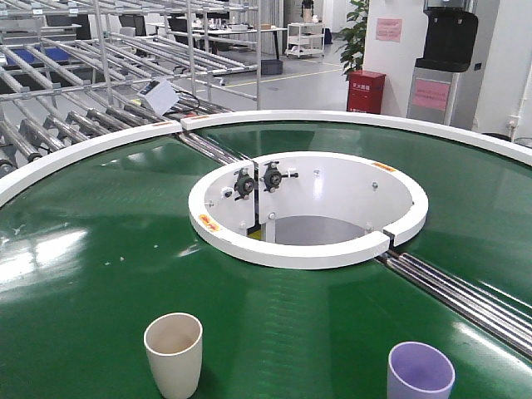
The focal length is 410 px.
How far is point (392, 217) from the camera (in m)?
1.23
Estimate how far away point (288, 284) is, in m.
0.81
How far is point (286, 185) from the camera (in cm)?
139.2
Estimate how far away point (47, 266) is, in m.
0.88
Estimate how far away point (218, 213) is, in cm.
123.5
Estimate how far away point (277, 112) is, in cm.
184.2
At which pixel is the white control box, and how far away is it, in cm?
(160, 97), 206.1 cm
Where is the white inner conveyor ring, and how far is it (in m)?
(288, 209), 1.427 m
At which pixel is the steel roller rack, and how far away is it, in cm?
(105, 64), 230.4 cm
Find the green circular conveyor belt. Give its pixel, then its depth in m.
(95, 251), 0.933 m
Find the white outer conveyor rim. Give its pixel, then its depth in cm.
(11, 180), 116.0 cm
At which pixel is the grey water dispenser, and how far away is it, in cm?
(446, 86), 324.1 cm
